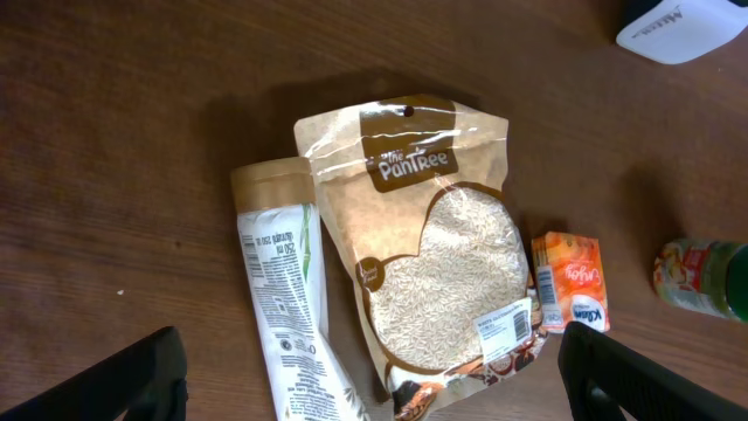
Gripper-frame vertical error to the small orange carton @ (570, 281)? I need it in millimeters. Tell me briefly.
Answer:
Move the gripper 105 mm down.
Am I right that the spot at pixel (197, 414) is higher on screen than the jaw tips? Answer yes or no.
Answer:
No.
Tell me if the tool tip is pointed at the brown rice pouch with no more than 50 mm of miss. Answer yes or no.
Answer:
no
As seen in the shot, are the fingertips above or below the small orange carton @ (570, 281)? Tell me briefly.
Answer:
In the shot, the fingertips are below the small orange carton @ (570, 281).
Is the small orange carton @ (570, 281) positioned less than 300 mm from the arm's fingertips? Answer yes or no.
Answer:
yes
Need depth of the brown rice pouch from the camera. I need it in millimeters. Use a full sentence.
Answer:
From where the picture was taken, the brown rice pouch is about 275 mm away.
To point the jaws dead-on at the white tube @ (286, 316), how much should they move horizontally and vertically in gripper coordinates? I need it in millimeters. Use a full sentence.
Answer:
It's 50 mm to the left and 78 mm down in the gripper's frame.
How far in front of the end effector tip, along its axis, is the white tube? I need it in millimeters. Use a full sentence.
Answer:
The gripper's remaining advance to be level with the white tube is 100 mm.
